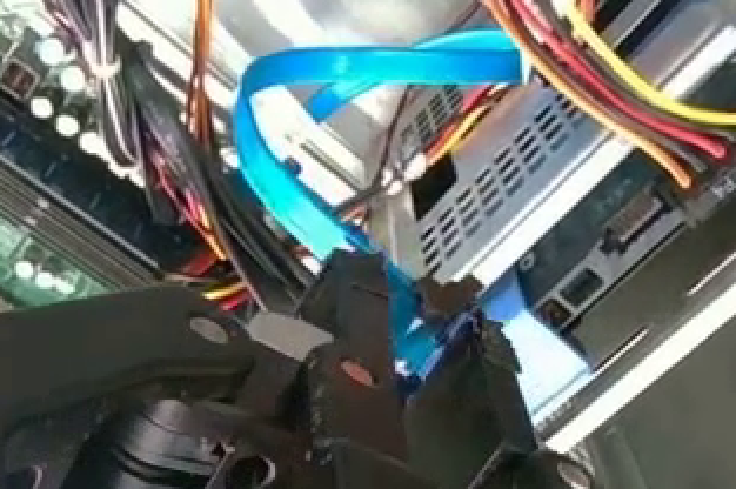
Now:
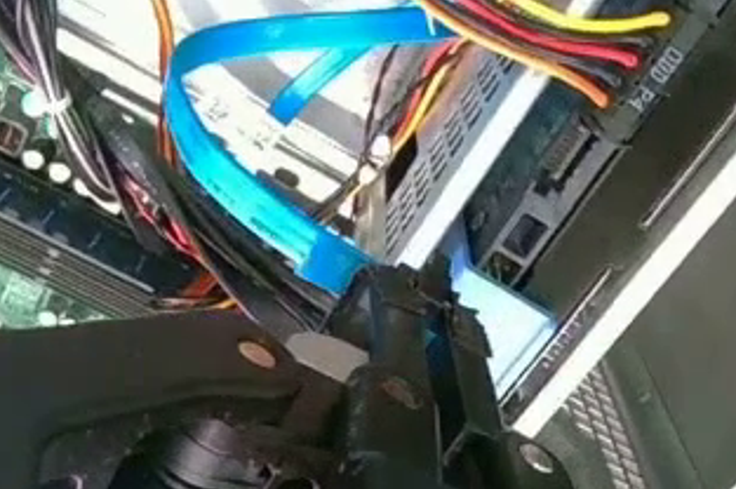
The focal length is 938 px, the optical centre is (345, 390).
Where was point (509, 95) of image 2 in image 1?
[583, 152]
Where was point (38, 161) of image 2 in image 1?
[47, 110]
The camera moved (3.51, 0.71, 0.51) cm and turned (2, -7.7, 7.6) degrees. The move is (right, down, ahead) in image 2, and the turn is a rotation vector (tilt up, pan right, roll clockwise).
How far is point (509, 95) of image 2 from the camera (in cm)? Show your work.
In image 1: (583, 152)
Lens distortion: small
With the camera's turn undone = (583, 152) rotated by (-2, 7.7, -7.6) degrees = (686, 138)
Parallax in x = 686 - 509 = 177 px
Pixels from centre = 686 - 345 = 341 px
Depth = (focal length * move right - pixels from centre * move ahead) / parallax = (938 * 3.51 - 341 * 0.51) / 177 = (3292.38 - 173.91) / 177 = 3118.47 / 177 = 17.6 cm
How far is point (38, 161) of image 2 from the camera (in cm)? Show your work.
In image 1: (47, 110)
Lens distortion: small
With the camera's turn undone = (47, 110) rotated by (-2, 7.7, -7.6) degrees = (152, 186)
Parallax in x = 152 - 38 = 114 px
Pixels from centre = 152 - 345 = -193 px
Depth = (focal length * move right - pixels from centre * move ahead) / parallax = (938 * 3.51 - (-193) * 0.51) / 114 = (3292.38 - (-98.43)) / 114 = 3390.81 / 114 = 29.7 cm
